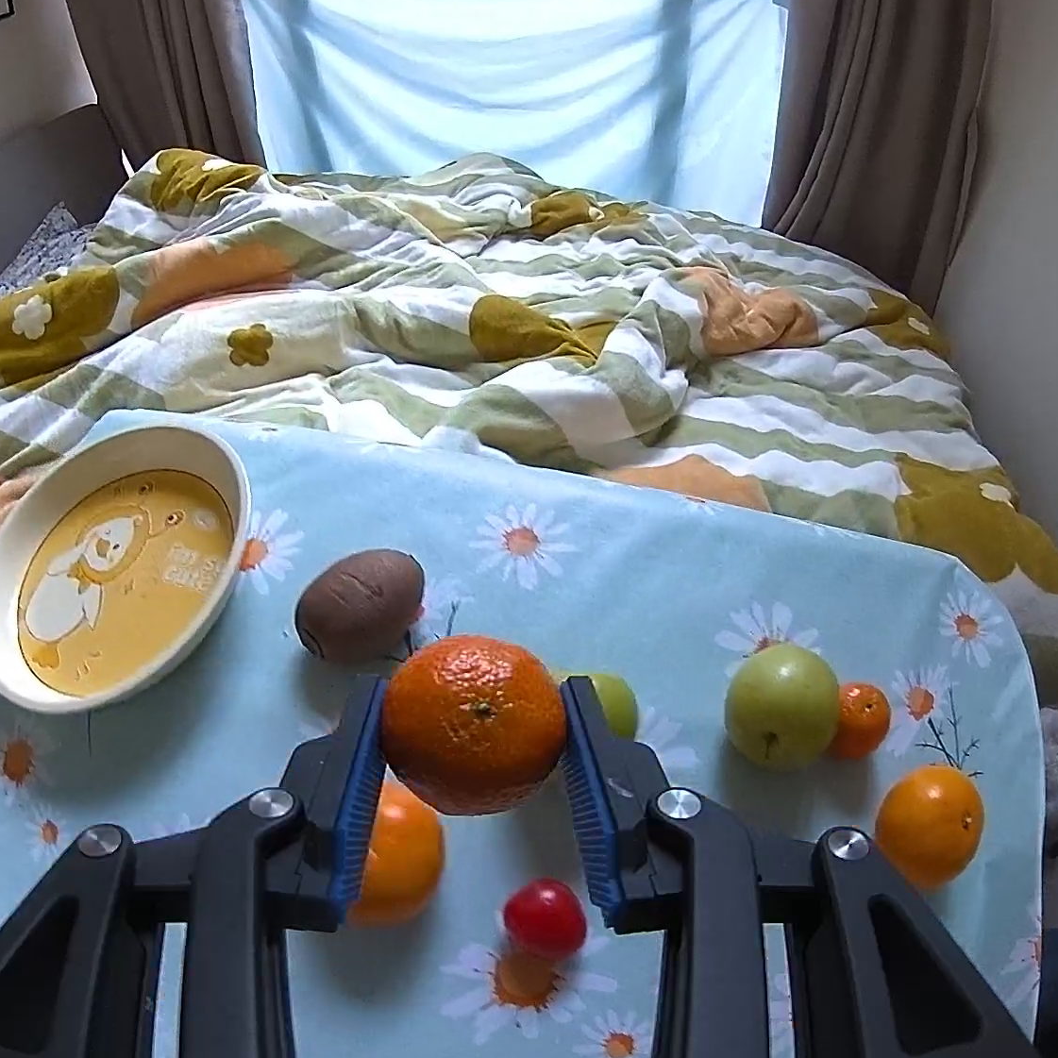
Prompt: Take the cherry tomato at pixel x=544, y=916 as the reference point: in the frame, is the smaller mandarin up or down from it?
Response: Up

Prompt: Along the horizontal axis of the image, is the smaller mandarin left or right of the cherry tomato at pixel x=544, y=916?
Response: Right

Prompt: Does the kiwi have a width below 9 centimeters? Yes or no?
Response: Yes

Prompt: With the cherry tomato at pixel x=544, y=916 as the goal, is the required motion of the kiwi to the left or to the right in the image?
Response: Right

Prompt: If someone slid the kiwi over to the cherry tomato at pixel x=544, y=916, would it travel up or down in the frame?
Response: Down

